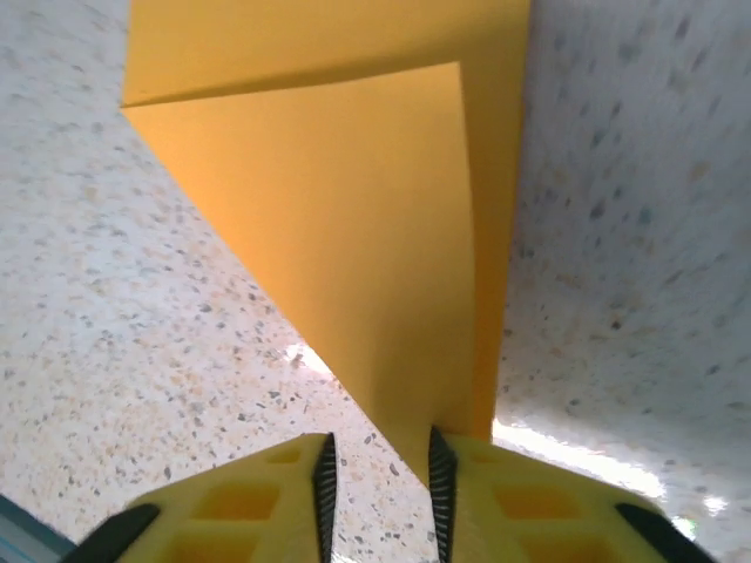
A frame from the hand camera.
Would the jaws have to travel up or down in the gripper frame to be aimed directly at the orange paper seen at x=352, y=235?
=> up
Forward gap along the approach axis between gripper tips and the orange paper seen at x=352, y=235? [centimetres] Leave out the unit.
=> 4.9
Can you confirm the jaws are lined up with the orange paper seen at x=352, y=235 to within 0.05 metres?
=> Yep.
